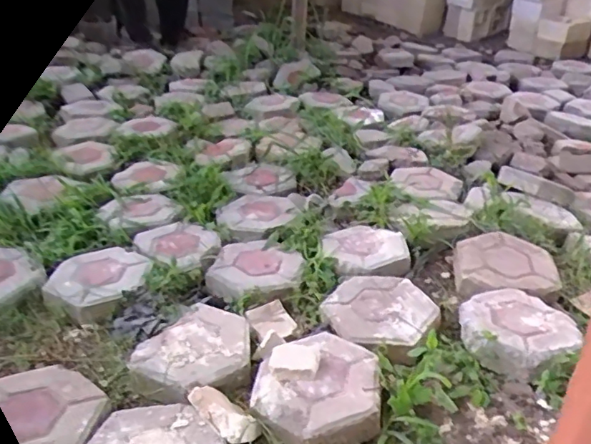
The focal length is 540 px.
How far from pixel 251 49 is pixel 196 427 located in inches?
74.91

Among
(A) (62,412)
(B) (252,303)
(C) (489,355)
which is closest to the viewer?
(A) (62,412)

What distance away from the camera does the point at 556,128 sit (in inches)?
77.00

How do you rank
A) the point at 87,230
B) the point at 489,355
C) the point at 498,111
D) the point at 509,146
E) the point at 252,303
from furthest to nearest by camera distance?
the point at 498,111, the point at 509,146, the point at 87,230, the point at 252,303, the point at 489,355

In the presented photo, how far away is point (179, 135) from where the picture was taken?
1582mm

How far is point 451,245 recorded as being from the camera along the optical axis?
4.073ft

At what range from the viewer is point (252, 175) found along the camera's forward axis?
4.889ft

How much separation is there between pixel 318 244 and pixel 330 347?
33.6 cm

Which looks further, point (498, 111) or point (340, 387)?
point (498, 111)

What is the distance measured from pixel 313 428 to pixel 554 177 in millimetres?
1193

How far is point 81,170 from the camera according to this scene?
53.57 inches

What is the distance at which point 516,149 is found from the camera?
1742 millimetres

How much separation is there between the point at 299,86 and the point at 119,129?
85.7 cm

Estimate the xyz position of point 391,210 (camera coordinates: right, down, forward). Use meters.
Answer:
(0.229, -0.028, 1.289)

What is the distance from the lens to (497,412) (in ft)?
2.690

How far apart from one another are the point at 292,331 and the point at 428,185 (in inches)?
26.65

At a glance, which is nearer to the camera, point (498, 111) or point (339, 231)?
point (339, 231)

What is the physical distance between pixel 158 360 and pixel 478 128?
1369 millimetres

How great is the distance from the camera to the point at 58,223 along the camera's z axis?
118.3 cm

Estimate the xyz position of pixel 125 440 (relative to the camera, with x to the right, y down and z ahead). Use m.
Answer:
(-0.233, 0.298, 0.737)

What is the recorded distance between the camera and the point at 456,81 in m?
2.430

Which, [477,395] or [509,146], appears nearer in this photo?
[477,395]

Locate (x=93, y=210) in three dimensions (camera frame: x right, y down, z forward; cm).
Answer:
(-45.9, -2.5, 122.2)
